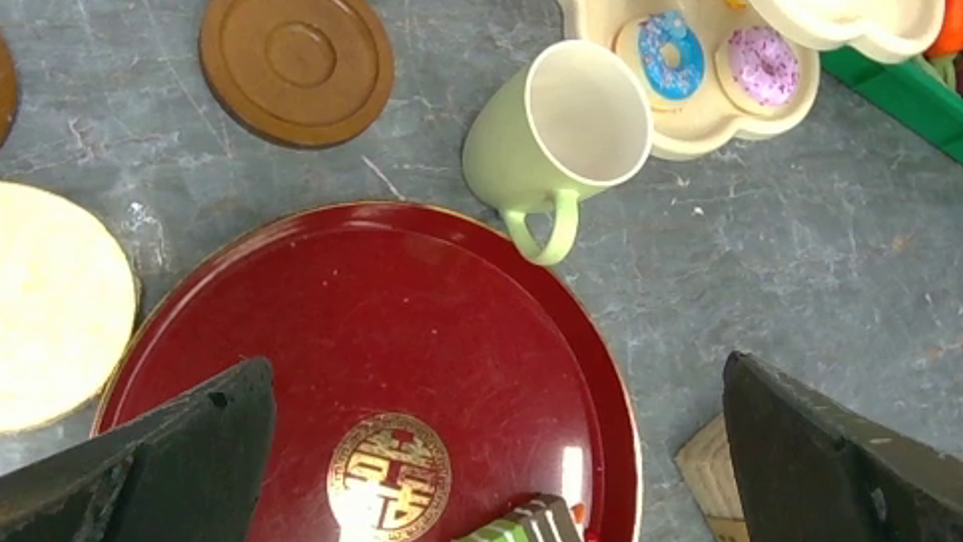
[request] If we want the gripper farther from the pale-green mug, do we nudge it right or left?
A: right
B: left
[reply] B
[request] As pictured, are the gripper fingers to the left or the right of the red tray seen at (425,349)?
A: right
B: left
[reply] A
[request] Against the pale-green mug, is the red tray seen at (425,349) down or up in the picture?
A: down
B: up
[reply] A
